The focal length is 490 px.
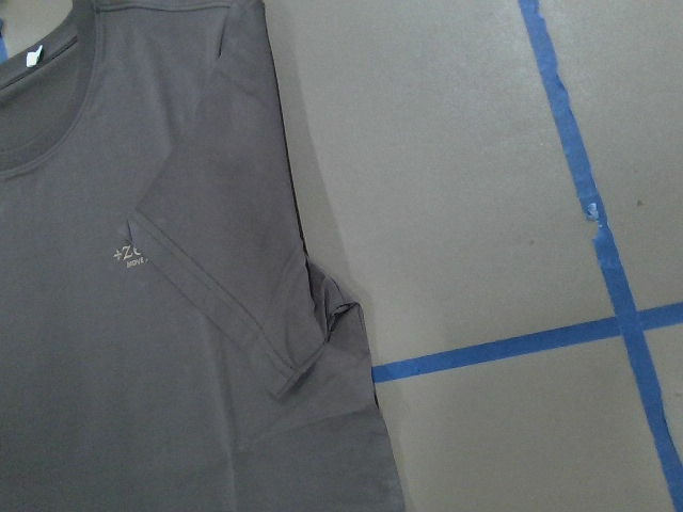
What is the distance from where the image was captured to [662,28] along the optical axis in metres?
0.254

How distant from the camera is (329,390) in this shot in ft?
0.984

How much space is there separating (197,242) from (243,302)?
54mm

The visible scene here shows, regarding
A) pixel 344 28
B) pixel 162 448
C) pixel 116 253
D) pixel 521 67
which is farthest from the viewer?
pixel 116 253

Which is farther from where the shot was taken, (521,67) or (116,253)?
(116,253)

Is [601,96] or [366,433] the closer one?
[601,96]

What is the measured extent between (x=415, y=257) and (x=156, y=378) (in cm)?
19.9

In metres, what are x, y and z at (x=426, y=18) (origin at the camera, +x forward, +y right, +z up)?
(0.297, 0.050, 0.142)

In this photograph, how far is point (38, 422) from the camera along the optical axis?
1.231 ft

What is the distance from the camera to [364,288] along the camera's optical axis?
299 mm

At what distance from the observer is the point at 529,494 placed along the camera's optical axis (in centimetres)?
26.0

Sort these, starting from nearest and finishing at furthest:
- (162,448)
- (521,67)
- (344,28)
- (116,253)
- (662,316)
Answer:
(662,316)
(521,67)
(344,28)
(162,448)
(116,253)

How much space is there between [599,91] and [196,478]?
0.337 meters

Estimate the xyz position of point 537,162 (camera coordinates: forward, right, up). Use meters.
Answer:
(0.270, 0.106, 0.050)

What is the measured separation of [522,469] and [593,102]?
0.654ft

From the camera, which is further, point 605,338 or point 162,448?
point 162,448

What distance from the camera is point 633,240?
0.827ft

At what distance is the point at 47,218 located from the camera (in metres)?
0.386

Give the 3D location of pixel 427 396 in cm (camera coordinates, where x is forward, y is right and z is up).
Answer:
(28.2, 4.8, -8.1)

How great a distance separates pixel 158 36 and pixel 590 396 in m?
0.369

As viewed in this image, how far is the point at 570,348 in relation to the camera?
258 mm

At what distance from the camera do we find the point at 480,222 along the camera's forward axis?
278 mm

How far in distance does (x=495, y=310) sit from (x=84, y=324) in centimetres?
29.2
